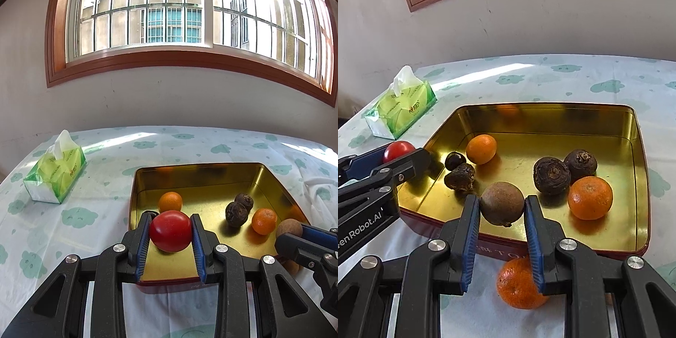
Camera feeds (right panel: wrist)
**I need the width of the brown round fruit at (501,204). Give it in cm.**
2.4 centimetres.

